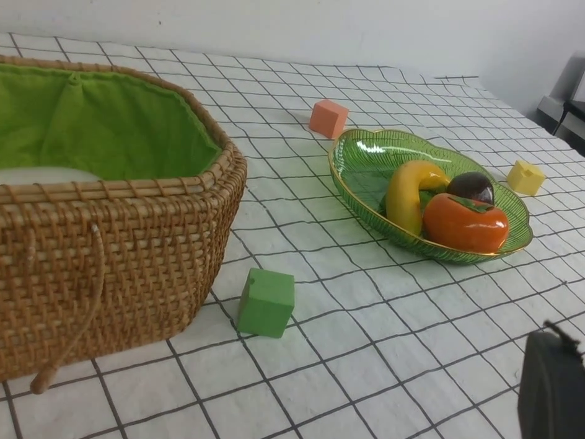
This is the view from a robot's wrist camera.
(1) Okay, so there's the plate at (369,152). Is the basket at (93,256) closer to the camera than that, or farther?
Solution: closer
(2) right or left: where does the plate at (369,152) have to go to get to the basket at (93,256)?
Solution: left
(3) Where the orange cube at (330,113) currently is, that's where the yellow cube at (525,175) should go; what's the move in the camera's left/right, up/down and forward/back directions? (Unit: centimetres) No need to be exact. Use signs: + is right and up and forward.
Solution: -29, +7, -9
